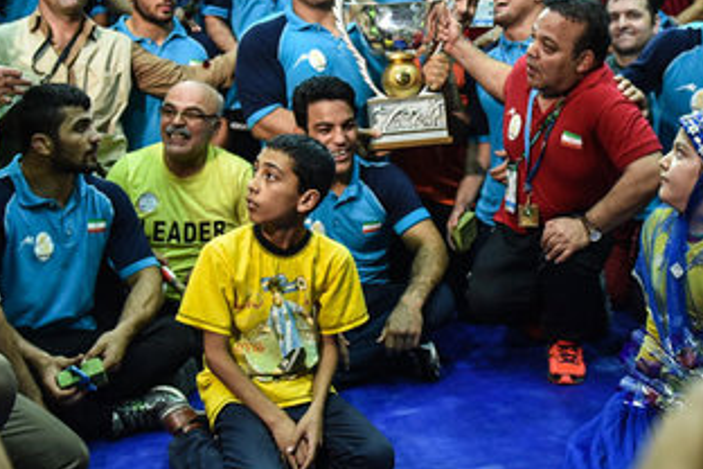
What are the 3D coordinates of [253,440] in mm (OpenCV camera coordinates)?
(-298, 639, 2570)

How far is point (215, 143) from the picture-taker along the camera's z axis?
159 inches

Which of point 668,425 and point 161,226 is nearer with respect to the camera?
point 668,425

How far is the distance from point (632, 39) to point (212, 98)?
2247 millimetres

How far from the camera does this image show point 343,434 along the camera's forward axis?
268 cm

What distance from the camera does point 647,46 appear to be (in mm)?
3846

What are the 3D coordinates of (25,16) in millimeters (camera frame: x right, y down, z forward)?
(-1583, -1072, 3983)

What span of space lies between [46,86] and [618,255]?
9.54 ft

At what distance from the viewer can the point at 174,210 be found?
3.56m

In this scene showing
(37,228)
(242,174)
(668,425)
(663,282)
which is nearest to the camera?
(668,425)

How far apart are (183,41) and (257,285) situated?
200cm

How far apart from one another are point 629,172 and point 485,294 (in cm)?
89

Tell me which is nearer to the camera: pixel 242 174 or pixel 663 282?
pixel 663 282

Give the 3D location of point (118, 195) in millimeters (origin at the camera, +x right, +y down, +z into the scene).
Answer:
(-924, -164, 3272)

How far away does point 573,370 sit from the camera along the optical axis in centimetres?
340

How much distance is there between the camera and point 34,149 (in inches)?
122

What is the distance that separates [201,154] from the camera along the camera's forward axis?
11.6ft

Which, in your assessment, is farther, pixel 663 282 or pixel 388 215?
pixel 388 215

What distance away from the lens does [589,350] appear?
3736mm

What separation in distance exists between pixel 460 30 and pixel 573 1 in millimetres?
715

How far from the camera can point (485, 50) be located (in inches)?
170

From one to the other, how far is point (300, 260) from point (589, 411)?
4.24ft

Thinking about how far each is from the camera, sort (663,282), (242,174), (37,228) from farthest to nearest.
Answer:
(242,174) → (37,228) → (663,282)
